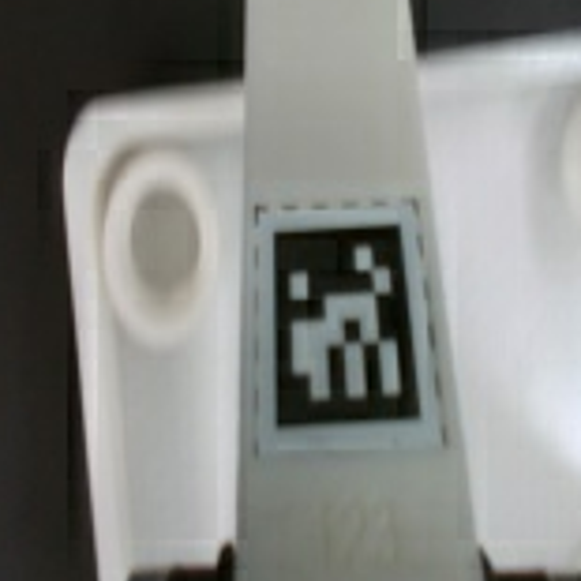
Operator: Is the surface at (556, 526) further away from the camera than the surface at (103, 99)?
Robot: Yes.
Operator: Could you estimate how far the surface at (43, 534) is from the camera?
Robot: 8.1 inches.
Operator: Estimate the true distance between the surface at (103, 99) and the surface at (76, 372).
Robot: 2.1 inches.
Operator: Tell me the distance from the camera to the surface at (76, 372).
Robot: 8.0 inches.
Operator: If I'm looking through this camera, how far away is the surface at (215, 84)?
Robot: 8.1 inches.
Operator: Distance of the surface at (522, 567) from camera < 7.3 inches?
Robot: No.
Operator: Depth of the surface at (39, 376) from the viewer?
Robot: 8.0 inches.
